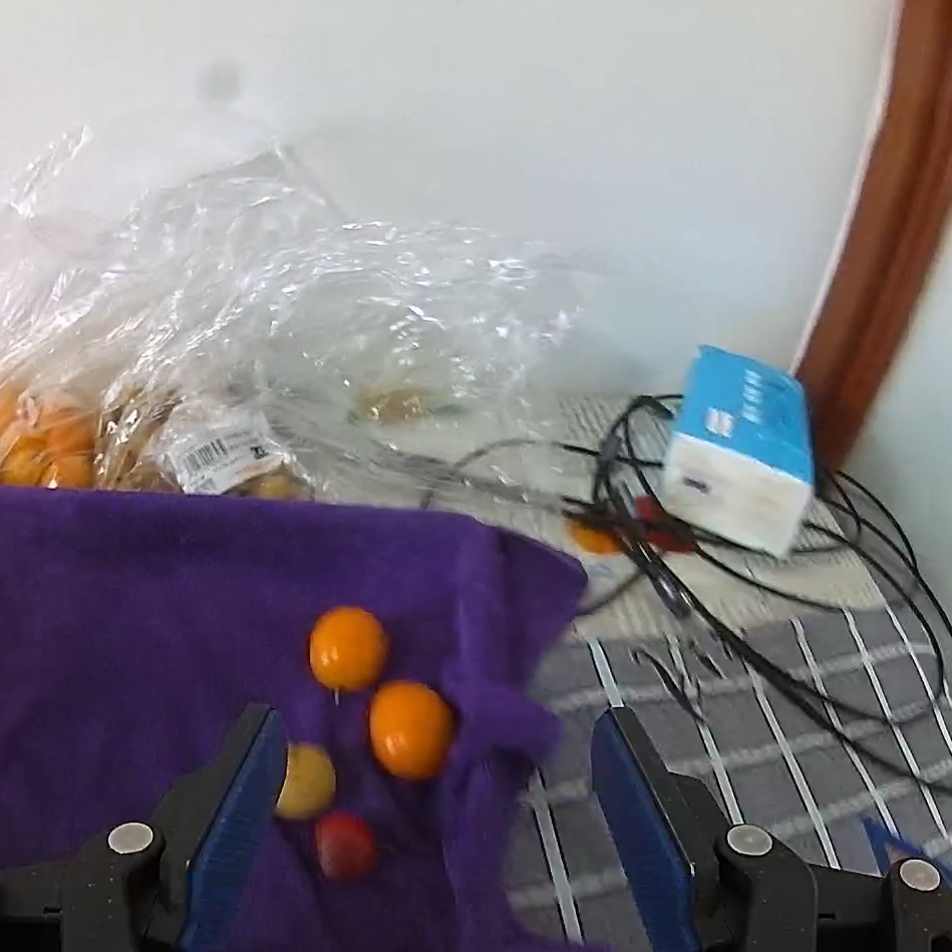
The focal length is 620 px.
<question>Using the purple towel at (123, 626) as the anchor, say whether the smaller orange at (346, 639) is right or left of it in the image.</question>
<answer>right</answer>
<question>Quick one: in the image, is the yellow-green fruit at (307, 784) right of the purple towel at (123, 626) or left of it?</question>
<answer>right</answer>
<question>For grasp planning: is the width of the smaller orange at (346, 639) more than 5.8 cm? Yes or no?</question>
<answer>no</answer>
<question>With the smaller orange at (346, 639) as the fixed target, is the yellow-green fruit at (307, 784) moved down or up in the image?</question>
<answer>up</answer>
